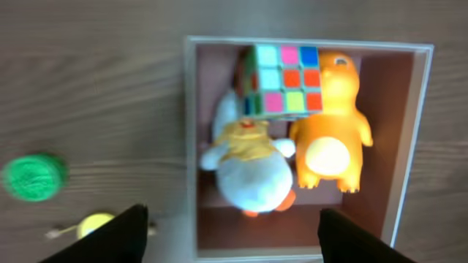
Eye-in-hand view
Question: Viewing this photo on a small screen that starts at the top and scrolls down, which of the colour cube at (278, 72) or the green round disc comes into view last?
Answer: the green round disc

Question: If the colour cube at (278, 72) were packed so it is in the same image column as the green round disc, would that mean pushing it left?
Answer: yes

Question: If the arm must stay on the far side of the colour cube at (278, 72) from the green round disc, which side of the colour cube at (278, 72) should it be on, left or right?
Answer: right

